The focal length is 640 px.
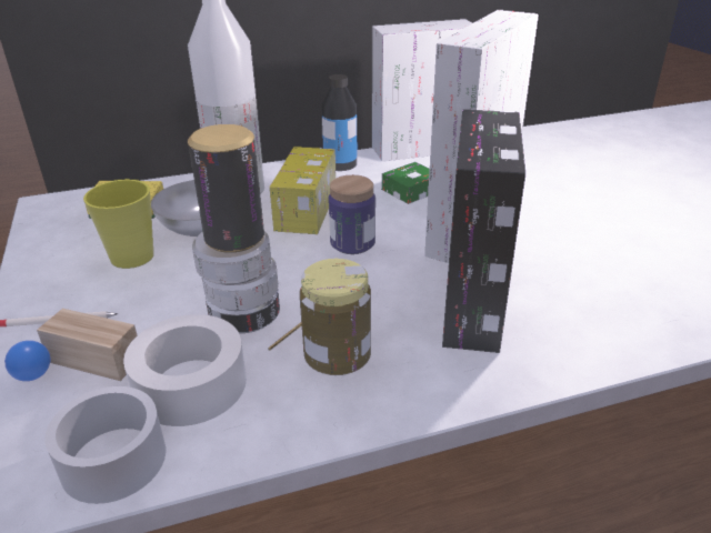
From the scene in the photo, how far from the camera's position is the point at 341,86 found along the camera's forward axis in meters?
1.034

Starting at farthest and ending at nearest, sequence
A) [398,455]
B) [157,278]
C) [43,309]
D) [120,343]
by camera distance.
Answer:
1. [157,278]
2. [43,309]
3. [120,343]
4. [398,455]

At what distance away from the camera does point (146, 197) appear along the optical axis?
32.16 inches

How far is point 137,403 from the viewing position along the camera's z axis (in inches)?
23.28

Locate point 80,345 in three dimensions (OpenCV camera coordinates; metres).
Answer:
(-0.285, 0.082, 0.663)

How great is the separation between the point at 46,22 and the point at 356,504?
1084 mm

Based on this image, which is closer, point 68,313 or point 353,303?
point 353,303

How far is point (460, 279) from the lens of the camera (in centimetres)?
65.8

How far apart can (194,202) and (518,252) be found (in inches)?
19.09

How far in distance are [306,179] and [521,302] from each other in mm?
345

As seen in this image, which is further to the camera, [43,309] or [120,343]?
[43,309]

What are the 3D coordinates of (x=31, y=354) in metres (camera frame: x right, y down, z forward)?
(-0.331, 0.090, 0.655)

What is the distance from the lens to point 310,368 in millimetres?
687

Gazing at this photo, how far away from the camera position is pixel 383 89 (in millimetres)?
1059

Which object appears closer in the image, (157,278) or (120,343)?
(120,343)

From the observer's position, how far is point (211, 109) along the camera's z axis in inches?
36.61

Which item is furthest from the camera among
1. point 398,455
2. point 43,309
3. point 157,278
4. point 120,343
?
point 157,278

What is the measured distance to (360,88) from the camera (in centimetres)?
142.6

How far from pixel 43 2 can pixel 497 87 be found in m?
0.869

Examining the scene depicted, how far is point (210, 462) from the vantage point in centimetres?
58.3

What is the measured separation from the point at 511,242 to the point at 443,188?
7.69 inches

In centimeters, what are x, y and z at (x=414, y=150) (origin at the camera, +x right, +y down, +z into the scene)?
(10.5, -20.6, 113.4)

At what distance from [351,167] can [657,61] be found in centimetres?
100.7
